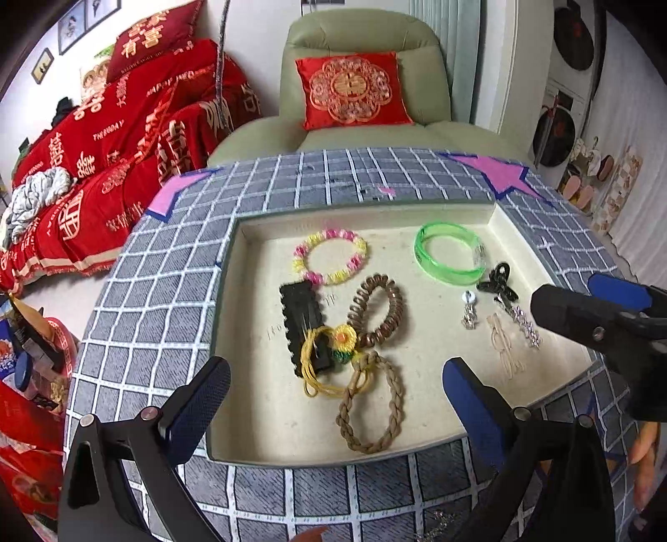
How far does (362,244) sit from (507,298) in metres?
0.147

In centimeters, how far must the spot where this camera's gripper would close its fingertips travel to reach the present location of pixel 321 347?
4.3

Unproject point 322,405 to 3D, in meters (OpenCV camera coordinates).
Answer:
(-0.010, 0.079, 0.156)

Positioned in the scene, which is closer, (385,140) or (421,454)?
(421,454)

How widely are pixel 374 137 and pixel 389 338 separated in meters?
0.737

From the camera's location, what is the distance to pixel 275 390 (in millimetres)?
163

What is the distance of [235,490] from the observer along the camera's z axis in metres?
0.118

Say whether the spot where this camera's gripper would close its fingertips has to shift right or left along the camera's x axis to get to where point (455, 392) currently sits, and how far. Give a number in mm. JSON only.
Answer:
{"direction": "right", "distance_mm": 50}

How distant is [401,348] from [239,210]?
0.818ft

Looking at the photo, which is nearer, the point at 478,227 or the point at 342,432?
the point at 342,432

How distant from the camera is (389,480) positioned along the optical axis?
0.125 m

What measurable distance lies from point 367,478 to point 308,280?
0.156 metres

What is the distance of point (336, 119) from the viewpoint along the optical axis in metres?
0.789

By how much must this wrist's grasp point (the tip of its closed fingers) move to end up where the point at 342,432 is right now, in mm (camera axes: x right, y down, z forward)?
(4, 55, 9)

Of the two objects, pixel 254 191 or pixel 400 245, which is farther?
pixel 254 191

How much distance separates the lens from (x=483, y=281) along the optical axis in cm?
21.6

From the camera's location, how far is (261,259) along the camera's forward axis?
240mm

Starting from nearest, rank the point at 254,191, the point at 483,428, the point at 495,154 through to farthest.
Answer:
1. the point at 483,428
2. the point at 254,191
3. the point at 495,154

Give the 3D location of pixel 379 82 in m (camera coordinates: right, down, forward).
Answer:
(0.162, -0.770, 0.746)

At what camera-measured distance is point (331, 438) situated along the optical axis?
0.468 ft

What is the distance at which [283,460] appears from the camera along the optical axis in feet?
0.435

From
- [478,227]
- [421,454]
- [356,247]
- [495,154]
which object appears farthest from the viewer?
[495,154]

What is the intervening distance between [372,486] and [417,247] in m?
0.198

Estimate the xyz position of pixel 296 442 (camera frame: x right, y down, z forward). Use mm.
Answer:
(-25, 101, 141)

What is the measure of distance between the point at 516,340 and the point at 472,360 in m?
0.052

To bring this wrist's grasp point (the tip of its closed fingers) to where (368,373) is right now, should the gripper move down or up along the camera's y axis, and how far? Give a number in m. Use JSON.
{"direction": "down", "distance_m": 0.026}

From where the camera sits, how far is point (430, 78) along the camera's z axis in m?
0.816
